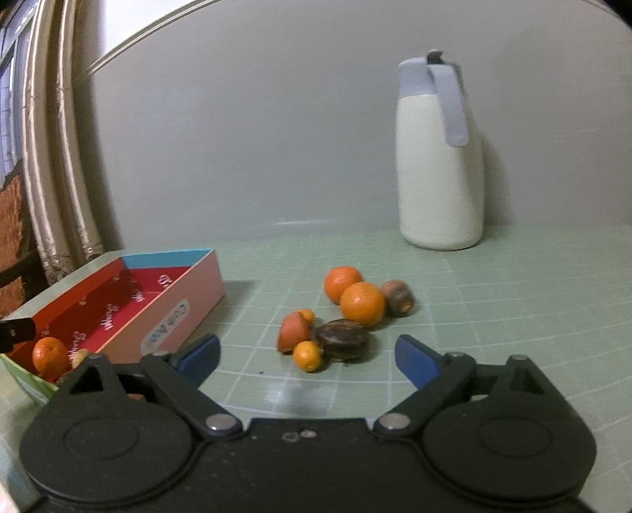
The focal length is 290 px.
Query: Okay, the spot at (167, 321) versus the spot at (441, 258): which one's closer to the camera? Use a full sentence.
Result: Looking at the spot at (167, 321) and the spot at (441, 258), what sits nearer the lens is the spot at (167, 321).
Query: How far does the spot at (319, 151) lie from the point of view of this shot, in centimetres? Use a full sentence.
Result: The distance between the lens and the spot at (319, 151) is 47.9 cm.
Query: I want the one farther from the camera, the spot at (266, 71) or the spot at (449, 193). Use a full sentence.
Result: Of the spot at (266, 71) and the spot at (449, 193), the one sitting further away is the spot at (266, 71).
